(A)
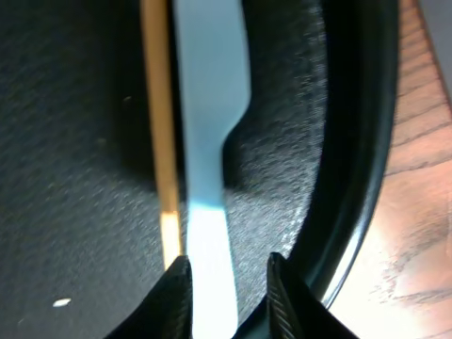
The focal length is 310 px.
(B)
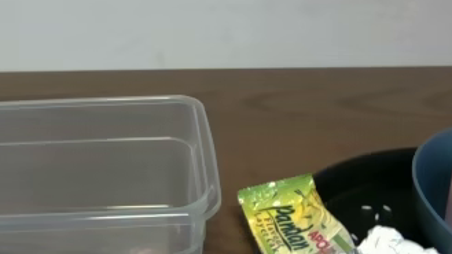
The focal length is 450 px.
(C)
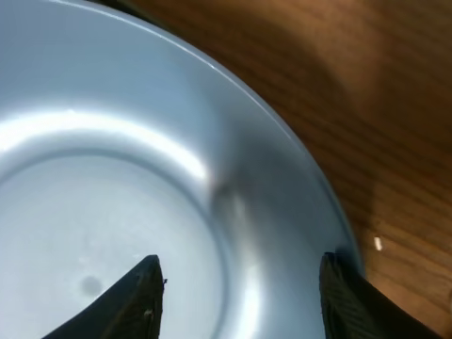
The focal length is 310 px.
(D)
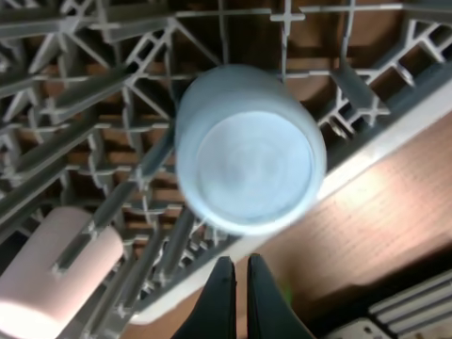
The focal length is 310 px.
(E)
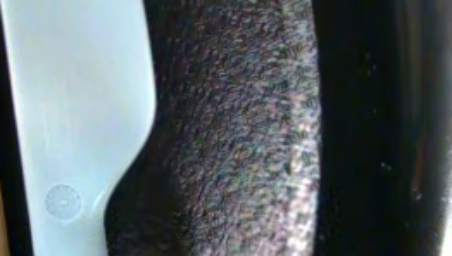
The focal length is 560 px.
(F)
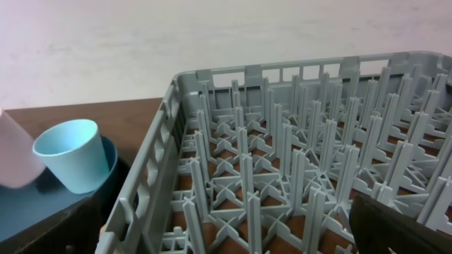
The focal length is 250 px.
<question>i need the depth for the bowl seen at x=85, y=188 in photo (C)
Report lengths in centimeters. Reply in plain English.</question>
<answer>The z-distance from the camera to the bowl seen at x=85, y=188 in photo (C) is 13 cm.</answer>
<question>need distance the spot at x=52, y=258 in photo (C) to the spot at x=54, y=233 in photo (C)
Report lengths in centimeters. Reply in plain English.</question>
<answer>As the crow flies, the spot at x=52, y=258 in photo (C) to the spot at x=54, y=233 in photo (C) is 1 cm.</answer>
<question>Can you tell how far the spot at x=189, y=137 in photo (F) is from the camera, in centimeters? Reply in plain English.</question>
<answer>From where the picture was taken, the spot at x=189, y=137 in photo (F) is about 43 cm away.</answer>
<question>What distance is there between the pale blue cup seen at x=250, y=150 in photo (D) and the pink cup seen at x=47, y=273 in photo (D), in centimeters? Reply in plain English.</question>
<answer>The segment joining the pale blue cup seen at x=250, y=150 in photo (D) and the pink cup seen at x=47, y=273 in photo (D) has a length of 20 cm.</answer>
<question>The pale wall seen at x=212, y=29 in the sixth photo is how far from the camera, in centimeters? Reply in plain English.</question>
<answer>The z-distance from the camera to the pale wall seen at x=212, y=29 in the sixth photo is 54 cm.</answer>
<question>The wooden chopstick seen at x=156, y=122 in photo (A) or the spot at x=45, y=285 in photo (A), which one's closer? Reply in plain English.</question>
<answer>Comparing the spot at x=45, y=285 in photo (A) with the wooden chopstick seen at x=156, y=122 in photo (A), the nearer to the camera is the wooden chopstick seen at x=156, y=122 in photo (A).</answer>
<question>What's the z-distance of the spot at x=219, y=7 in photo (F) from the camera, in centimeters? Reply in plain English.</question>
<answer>As far as I can tell, the spot at x=219, y=7 in photo (F) is 52 cm from the camera.</answer>
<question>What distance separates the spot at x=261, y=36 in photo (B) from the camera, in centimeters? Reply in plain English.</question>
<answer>The spot at x=261, y=36 in photo (B) appears at a camera distance of 59 cm.</answer>
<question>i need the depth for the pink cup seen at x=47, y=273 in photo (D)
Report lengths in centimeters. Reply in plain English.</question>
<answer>As far as I can tell, the pink cup seen at x=47, y=273 in photo (D) is 23 cm from the camera.</answer>
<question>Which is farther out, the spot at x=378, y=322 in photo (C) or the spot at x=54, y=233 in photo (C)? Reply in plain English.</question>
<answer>Depth comparison of the spot at x=378, y=322 in photo (C) and the spot at x=54, y=233 in photo (C): the farther is the spot at x=54, y=233 in photo (C).</answer>
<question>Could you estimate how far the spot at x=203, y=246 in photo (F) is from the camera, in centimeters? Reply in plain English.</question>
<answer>As far as I can tell, the spot at x=203, y=246 in photo (F) is 23 cm from the camera.</answer>
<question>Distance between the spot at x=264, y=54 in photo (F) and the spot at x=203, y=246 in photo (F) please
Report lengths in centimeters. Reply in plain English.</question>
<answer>Taking depth into account, the spot at x=264, y=54 in photo (F) and the spot at x=203, y=246 in photo (F) are 45 cm apart.</answer>
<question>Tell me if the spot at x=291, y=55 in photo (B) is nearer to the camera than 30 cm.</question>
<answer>No.</answer>
